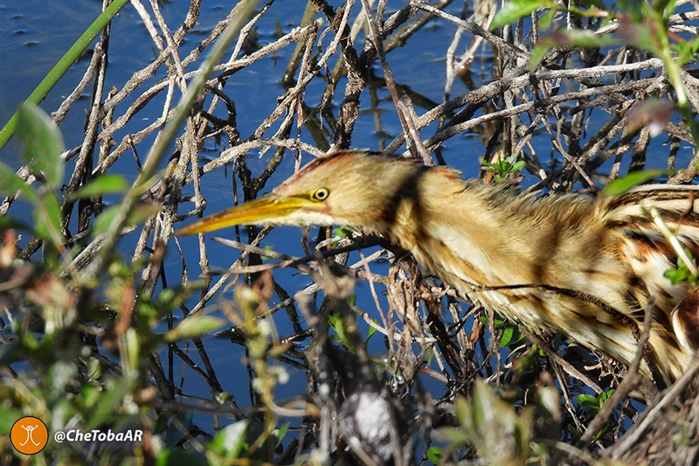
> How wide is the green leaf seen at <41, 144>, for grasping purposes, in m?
0.013 meters.
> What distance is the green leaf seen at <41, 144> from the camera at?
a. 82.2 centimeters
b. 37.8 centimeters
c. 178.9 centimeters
b
